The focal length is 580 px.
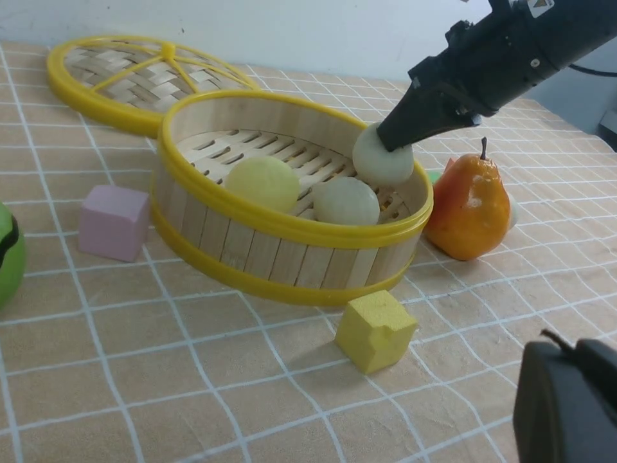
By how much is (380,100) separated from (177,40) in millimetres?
290

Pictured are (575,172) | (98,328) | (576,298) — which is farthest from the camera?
(575,172)

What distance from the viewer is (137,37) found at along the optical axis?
648 millimetres

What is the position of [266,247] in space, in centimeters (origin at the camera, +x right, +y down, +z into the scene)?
(-2.7, 1.1, 38.1)

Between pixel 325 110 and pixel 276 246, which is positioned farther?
pixel 325 110

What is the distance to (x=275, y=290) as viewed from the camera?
1.304 ft

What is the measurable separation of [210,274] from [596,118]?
1203 millimetres

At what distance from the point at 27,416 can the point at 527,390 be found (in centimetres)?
25.0

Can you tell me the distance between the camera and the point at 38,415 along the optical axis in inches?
11.09

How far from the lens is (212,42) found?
760 millimetres

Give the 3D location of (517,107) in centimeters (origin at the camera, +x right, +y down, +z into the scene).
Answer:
(38.0, -22.7, 104.5)

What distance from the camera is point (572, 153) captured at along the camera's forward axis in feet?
2.932

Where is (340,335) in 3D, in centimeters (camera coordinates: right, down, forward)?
(2.1, 6.8, 37.8)

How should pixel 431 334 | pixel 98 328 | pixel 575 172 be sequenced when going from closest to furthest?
pixel 98 328
pixel 431 334
pixel 575 172

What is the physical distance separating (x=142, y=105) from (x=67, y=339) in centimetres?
29.2

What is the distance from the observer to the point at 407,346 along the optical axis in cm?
39.8

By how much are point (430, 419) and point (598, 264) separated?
0.341 m

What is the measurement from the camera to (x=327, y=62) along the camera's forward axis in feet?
2.845

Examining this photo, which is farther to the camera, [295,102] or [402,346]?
[295,102]

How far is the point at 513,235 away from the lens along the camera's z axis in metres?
0.589

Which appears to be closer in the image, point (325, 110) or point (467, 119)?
point (467, 119)

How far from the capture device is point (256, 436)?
0.302m

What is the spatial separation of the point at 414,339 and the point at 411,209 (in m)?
0.122
